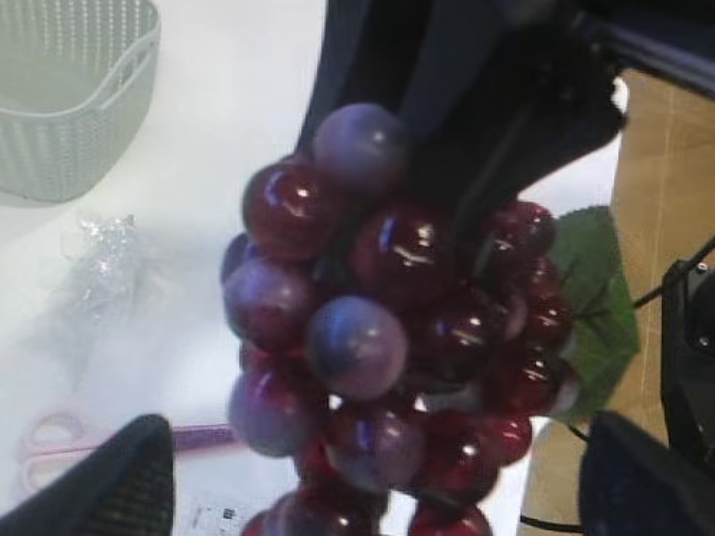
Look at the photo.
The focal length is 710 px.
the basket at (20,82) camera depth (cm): 53.1
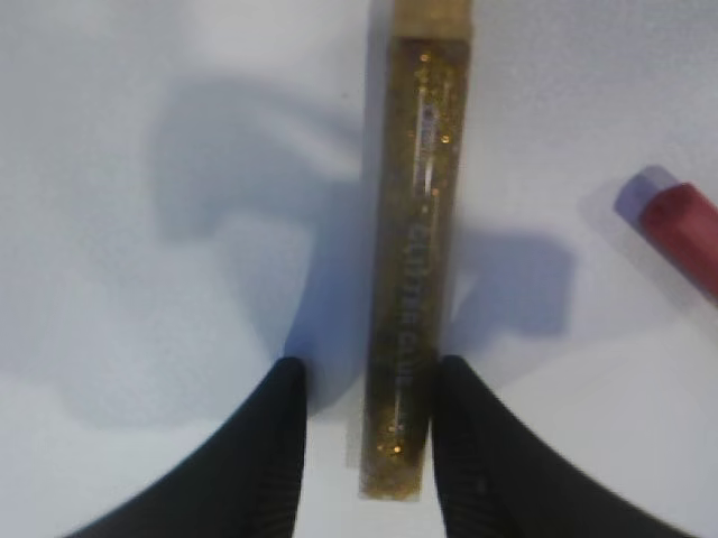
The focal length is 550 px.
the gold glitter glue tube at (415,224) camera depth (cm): 9.6
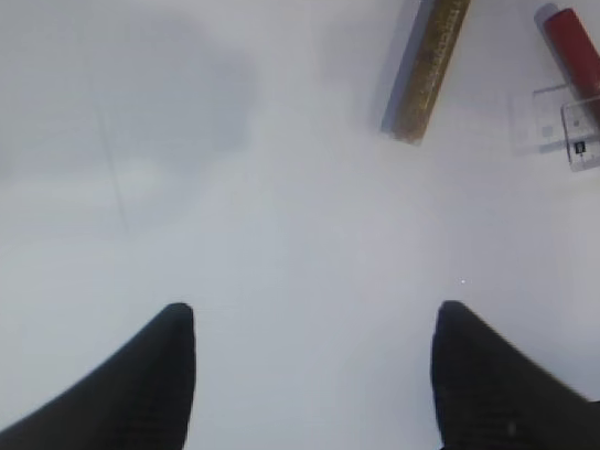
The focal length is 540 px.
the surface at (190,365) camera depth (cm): 11.6
